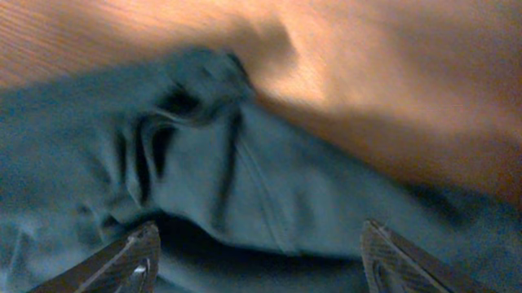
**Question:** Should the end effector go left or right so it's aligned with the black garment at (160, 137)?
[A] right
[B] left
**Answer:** B

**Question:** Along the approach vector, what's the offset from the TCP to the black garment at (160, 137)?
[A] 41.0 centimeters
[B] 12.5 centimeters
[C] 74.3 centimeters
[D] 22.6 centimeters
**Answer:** B

